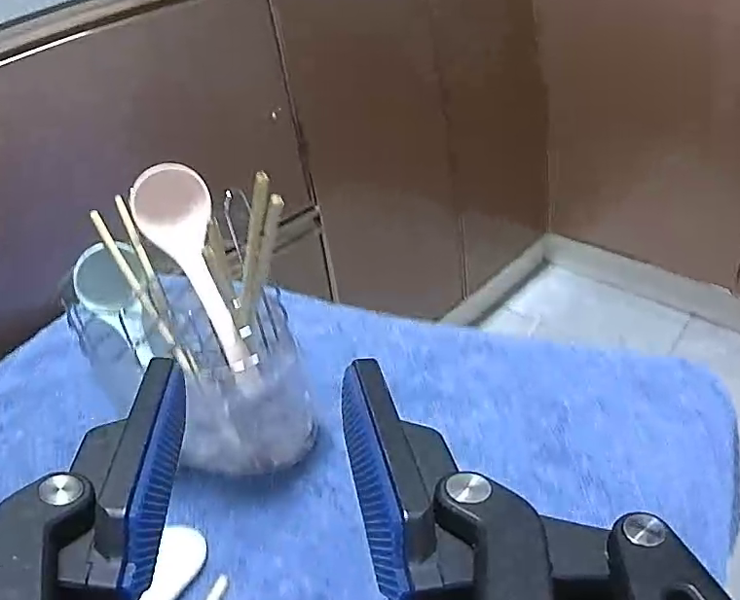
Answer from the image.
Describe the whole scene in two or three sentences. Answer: A gripper with two black and blue jaws reaches over a surface covered by a fuzzy blue cloth. A clear container filled with spoons and thin sticks stands on the cloth, and a white utensil lies near the bottom edge. Behind it are brown cabinet panels and a pale tiled floor.
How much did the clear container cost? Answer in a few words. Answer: Can't tell from the photo.
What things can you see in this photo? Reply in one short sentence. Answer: I can see a clear container holding spoons and thin sticks, a blue cloth, a white utensil lying on the cloth, brown cabinets, a light tiled floor and a gripper.
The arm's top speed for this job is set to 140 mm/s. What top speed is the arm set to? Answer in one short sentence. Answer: The arm's top speed is set to 140 mm/s.
If you stretched a string from the pink spoon located at (170, 203) straight to the point at (205, 487), how long would it be in cm? Answer: 18.7 cm
How far does the point at (24, 268) sit from the point at (526, 202) in cm? Answer: 95.0 cm
